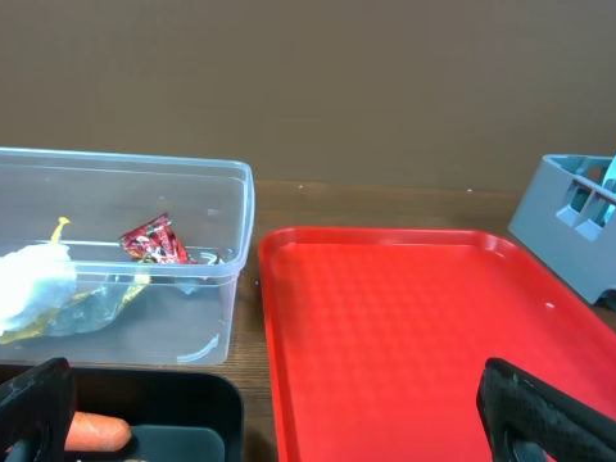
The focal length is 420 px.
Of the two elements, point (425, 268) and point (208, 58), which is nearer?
point (425, 268)

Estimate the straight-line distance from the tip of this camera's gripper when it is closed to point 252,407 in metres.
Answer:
0.209

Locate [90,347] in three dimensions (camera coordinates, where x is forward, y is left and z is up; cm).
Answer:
(30.8, 16.7, -9.0)

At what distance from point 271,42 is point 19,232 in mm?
367

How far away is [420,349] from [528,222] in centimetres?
27.9

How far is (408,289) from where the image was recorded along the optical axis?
41.9 cm

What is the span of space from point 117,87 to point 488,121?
0.516 metres

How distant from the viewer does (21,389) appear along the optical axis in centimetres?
7.3

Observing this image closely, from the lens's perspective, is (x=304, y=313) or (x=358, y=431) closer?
(x=358, y=431)

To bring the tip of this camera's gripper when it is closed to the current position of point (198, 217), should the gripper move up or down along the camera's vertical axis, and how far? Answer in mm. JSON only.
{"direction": "up", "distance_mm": 48}

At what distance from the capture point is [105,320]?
1.049 feet

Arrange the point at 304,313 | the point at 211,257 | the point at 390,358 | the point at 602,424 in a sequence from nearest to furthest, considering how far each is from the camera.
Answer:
1. the point at 602,424
2. the point at 390,358
3. the point at 304,313
4. the point at 211,257

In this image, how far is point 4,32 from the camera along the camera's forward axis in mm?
476

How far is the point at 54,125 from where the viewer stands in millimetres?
537

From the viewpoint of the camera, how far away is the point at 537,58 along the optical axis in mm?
580

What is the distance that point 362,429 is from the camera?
10.90 inches

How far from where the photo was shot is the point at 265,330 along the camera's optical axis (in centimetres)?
35.1

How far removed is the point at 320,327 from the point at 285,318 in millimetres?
31

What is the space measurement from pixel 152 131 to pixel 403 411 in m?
0.468

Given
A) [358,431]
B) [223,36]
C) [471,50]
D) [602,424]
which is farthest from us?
[471,50]

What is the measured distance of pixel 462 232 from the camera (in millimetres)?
504

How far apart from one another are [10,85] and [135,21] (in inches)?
7.26

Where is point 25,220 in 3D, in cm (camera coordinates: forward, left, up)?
(40.6, 29.0, 1.1)

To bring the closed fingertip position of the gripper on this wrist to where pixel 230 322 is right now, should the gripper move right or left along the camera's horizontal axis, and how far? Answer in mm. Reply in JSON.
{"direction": "left", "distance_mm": 48}

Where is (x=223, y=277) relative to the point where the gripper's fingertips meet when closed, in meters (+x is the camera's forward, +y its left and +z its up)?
(0.156, 0.044, 0.005)

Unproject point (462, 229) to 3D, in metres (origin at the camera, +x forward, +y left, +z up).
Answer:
(0.552, -0.199, 0.002)

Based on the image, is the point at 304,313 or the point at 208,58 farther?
the point at 208,58
